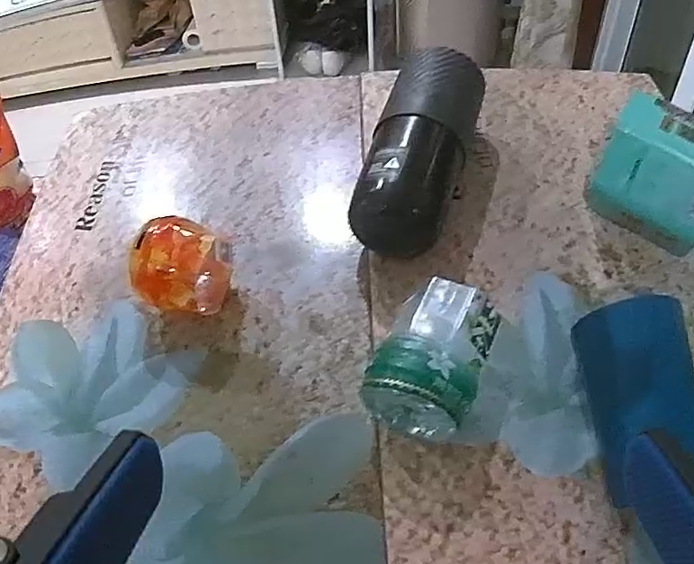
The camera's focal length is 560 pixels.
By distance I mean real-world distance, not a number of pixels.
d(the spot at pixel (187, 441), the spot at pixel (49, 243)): 9 inches.
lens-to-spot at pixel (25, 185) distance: 34 inches.
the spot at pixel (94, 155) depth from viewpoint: 20 inches.
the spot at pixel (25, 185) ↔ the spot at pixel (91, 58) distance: 45 inches.
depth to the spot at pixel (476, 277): 15 inches.
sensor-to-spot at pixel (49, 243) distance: 18 inches.
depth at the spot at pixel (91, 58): 69 inches.
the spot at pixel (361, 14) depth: 64 inches.
